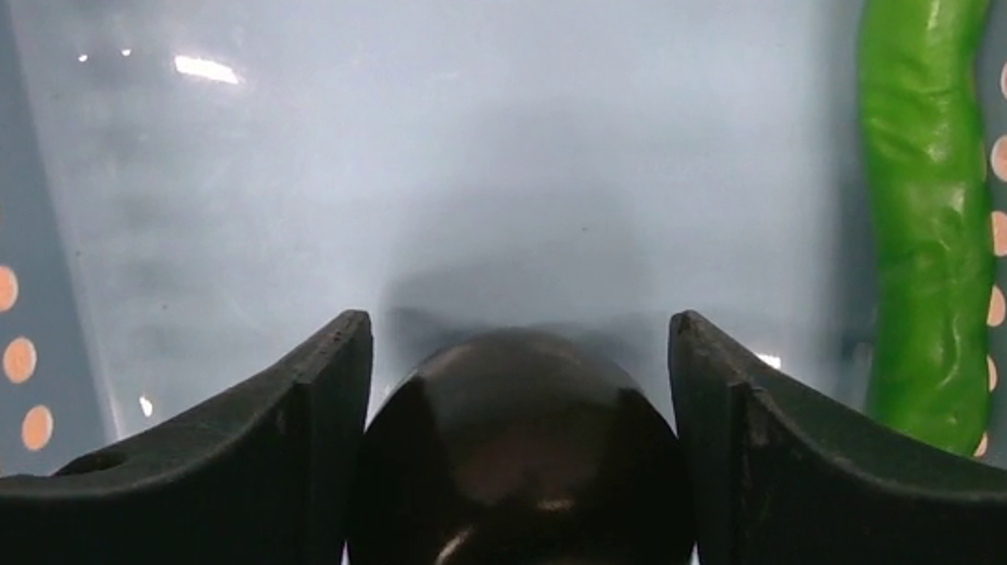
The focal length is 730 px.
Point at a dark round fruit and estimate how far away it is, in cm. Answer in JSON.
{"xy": [516, 519], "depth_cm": 11.6}
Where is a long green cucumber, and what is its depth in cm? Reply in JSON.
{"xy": [933, 112], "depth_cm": 13.4}
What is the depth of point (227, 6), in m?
0.145
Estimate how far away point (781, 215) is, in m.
0.161
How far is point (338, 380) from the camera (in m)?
0.120
